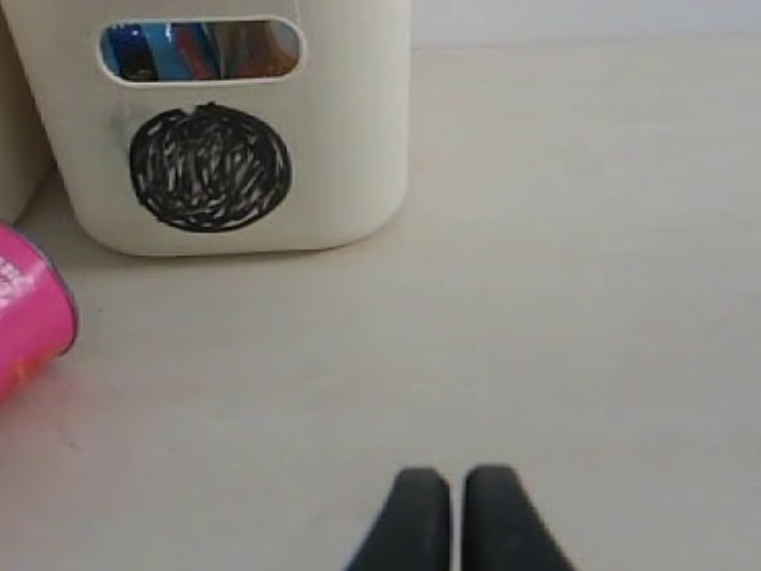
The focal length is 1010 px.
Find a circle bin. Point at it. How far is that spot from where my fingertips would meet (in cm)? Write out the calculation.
Where the fingertips would meet: at (464, 535), depth: about 12.0 cm
Circle bin: at (328, 124), depth: about 43.3 cm
Forward = object depth - fingertip depth = 43.3 - 12.0 = 31.3 cm
Right of the fingertips: about -5.9 cm
Down from the fingertips: about -9.2 cm
Straight-line distance = sqrt(forward^2 + right^2 + down^2) = sqrt(31.3^2 + (-5.9)^2 + (-9.2)^2) = 33.2 cm
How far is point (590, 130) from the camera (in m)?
0.577
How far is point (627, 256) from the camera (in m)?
0.473
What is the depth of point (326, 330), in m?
0.430
